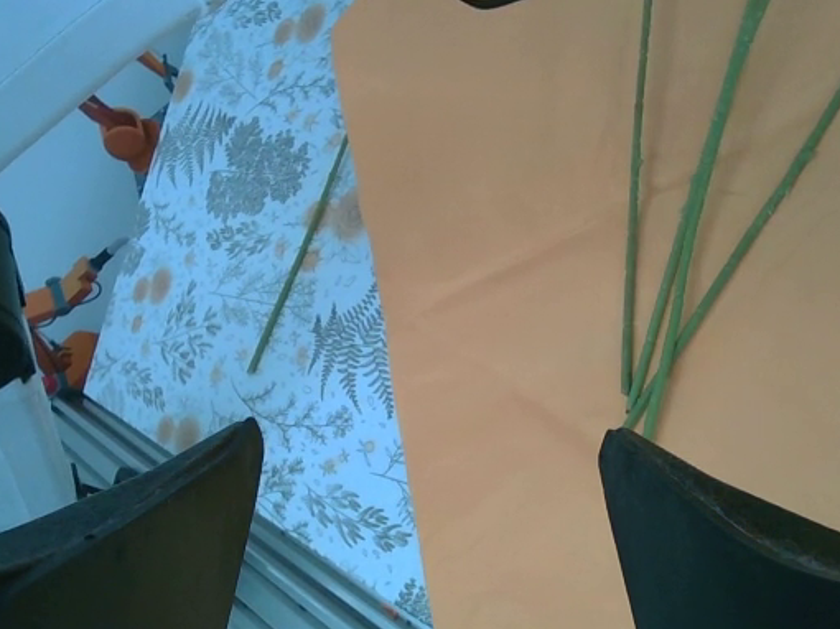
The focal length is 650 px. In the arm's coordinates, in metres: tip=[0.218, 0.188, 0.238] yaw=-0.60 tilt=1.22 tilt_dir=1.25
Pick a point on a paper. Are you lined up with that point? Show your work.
Paper: pixel (816, 391)
Where the gripper would land, going straight down: (709, 487)
Gap right in the image ~ 0.052 m
Gap up in the image ~ 0.042 m
Image right, in the arm's axes = (cos(yaw), sin(yaw)) = (cos(-0.60), sin(-0.60)) = (0.825, -0.565)
Image up, in the arm's axes = (-sin(yaw), cos(yaw)) = (0.565, 0.825)
Move = gap right * image right + gap up * image up = 0.052 * (0.825, -0.565) + 0.042 * (0.565, 0.825) = (0.067, 0.005) m
New position = tip + move = (0.218, 0.188) + (0.067, 0.005) = (0.285, 0.193) m
Distance to move = sqrt(0.067**2 + 0.005**2) = 0.067 m
Lined up (within 0.02 m)? 0.067 >= 0.02, so no
